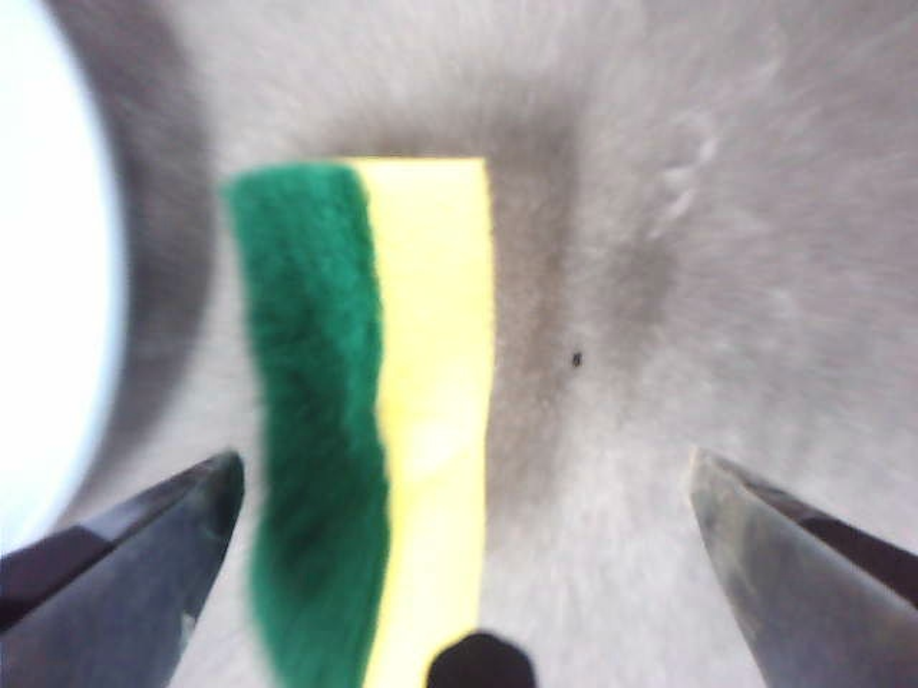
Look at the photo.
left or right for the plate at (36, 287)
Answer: left
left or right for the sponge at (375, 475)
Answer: left
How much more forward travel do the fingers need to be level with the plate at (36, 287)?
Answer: 0.05 metres
